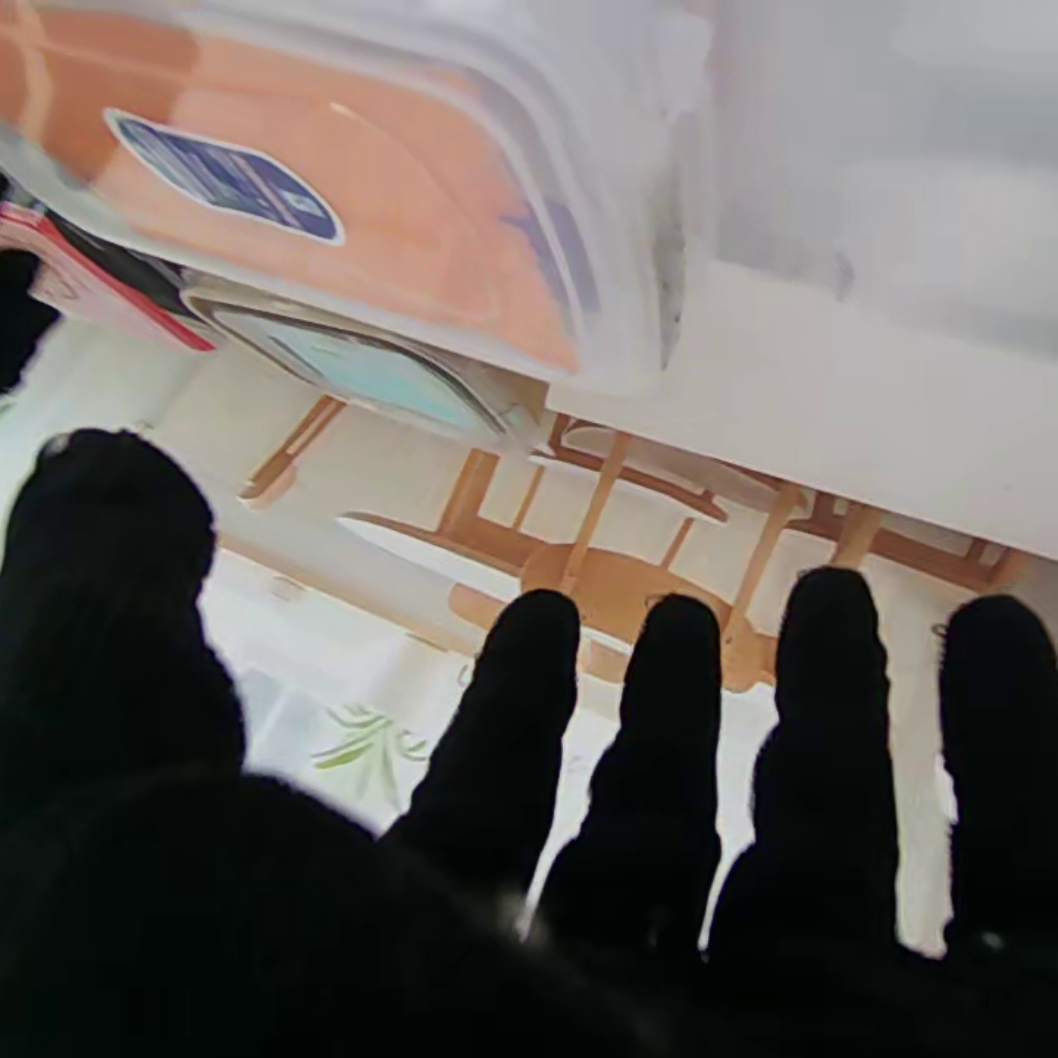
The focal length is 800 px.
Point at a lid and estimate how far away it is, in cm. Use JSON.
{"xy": [418, 384], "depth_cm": 33.7}
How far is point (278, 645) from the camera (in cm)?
60.1
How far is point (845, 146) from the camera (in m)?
0.200
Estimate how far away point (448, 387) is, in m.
0.330
